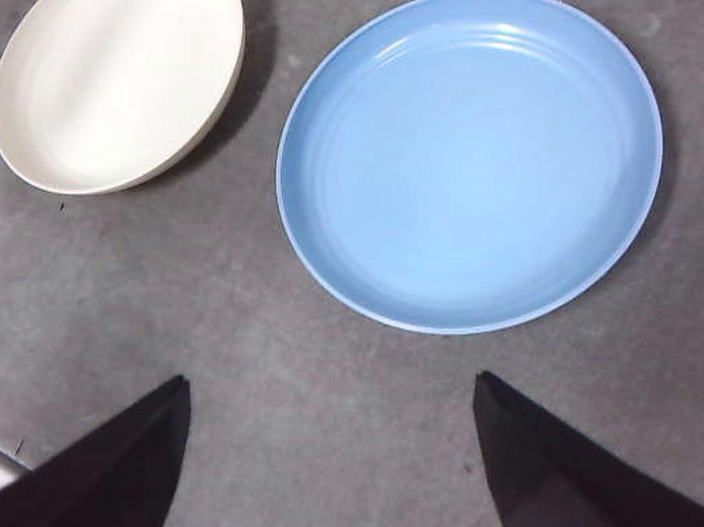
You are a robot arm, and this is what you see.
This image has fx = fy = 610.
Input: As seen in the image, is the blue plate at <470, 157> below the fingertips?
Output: no
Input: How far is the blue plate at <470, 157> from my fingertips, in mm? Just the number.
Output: 248
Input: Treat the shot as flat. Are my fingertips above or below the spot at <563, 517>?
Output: above
